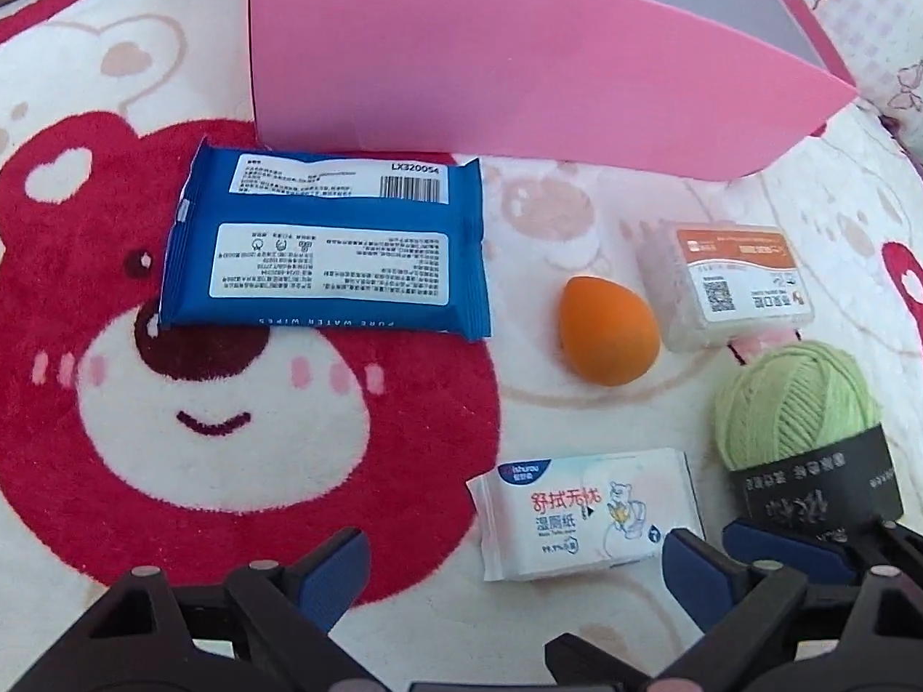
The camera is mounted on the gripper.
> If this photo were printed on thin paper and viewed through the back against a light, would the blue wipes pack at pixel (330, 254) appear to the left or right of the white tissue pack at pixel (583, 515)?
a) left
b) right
b
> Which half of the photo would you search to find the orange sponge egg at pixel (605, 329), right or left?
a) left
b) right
b
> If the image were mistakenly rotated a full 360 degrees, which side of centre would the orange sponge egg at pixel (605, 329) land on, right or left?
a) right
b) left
a
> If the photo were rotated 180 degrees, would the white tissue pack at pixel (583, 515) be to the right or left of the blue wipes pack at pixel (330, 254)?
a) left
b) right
a
